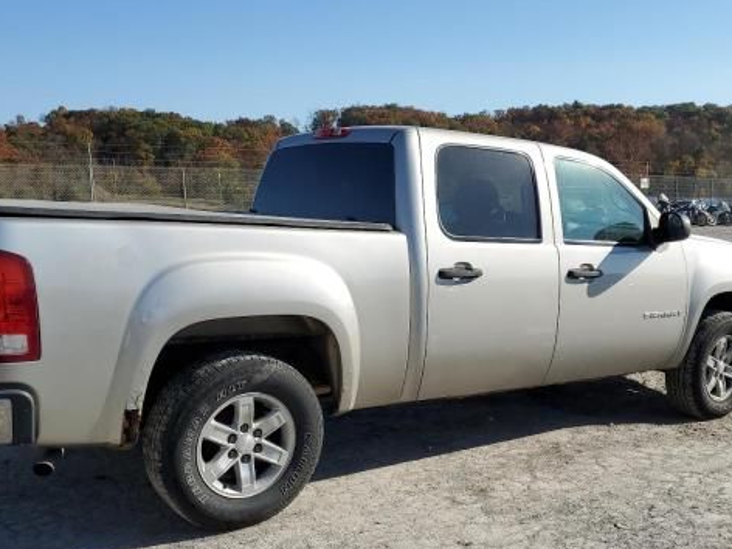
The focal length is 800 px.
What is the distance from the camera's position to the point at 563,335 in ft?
15.6

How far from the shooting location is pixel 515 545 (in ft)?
12.0

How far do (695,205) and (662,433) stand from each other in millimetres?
32157

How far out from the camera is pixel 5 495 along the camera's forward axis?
415cm

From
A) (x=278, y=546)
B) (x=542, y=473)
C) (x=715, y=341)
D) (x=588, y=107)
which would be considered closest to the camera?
(x=278, y=546)

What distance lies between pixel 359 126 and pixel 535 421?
2.47 metres

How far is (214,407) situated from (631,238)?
9.83 feet

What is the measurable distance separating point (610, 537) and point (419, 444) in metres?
1.63

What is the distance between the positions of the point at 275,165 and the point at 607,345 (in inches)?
94.9

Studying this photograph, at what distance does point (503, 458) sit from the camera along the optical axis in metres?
4.87

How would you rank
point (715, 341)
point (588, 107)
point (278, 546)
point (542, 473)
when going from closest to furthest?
1. point (278, 546)
2. point (542, 473)
3. point (715, 341)
4. point (588, 107)

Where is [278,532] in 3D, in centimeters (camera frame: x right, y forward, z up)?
(-41, 376, -122)

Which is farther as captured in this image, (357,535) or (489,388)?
(489,388)

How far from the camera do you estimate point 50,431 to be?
327cm

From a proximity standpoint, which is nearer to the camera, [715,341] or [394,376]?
[394,376]

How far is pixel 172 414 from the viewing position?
11.5 feet

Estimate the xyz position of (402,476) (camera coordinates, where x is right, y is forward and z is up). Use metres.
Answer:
(0.21, 4.54, -1.15)

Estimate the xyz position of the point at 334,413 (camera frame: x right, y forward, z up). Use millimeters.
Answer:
(-163, 4113, -714)

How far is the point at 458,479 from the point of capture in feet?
14.7

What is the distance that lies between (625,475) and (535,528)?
1016 mm

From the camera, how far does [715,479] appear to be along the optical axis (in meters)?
4.51

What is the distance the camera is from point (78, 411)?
3.30 m
